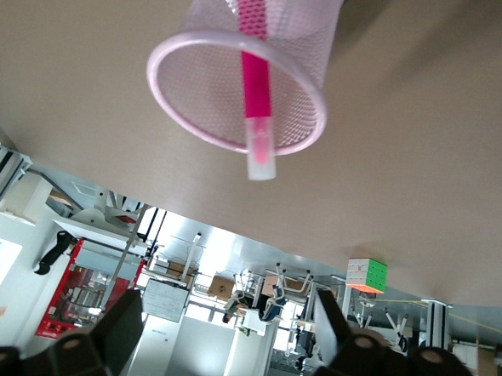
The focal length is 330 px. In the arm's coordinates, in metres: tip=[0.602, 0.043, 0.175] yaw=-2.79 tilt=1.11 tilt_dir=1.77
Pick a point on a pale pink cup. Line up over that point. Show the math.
Pale pink cup: at (185, 95)
Spot straight below the gripper: (304, 40)
Error right in the picture ~ -0.050 m
Error up in the picture ~ 0.032 m (as if seen from straight overhead; perspective puts the point's pixel below the landing spot)
Picture right, in the arm's axes = (cos(yaw), sin(yaw)) = (cos(-2.79), sin(-2.79)) = (-0.939, -0.344)
Picture up, in the arm's axes = (-sin(yaw), cos(yaw)) = (0.344, -0.939)
Move = error right * picture right + error up * picture up = -0.050 * (-0.939, -0.344) + 0.032 * (0.344, -0.939) = (0.058, -0.013) m
Goal = tip + move = (0.602, 0.043) + (0.058, -0.013) = (0.660, 0.030) m
Distance to move = sqrt(0.058**2 + (-0.013)**2) = 0.059 m
Lined up before moving (within 0.02 m)? 0.059 >= 0.02, so no
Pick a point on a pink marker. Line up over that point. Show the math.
Pink marker: at (253, 70)
Spot straight below the gripper: (304, 40)
Error right in the picture ~ -0.016 m
Error up in the picture ~ 0.050 m (as if seen from straight overhead; perspective puts the point's pixel below the landing spot)
Picture right, in the arm's axes = (cos(yaw), sin(yaw)) = (cos(-2.79), sin(-2.79)) = (-0.939, -0.344)
Picture up, in the arm's axes = (-sin(yaw), cos(yaw)) = (0.344, -0.939)
Move = error right * picture right + error up * picture up = -0.016 * (-0.939, -0.344) + 0.050 * (0.344, -0.939) = (0.032, -0.041) m
Goal = tip + move = (0.602, 0.043) + (0.032, -0.041) = (0.634, 0.002) m
Distance to move = sqrt(0.032**2 + (-0.041)**2) = 0.052 m
Lined up before moving (within 0.02 m)? 0.052 >= 0.02, so no
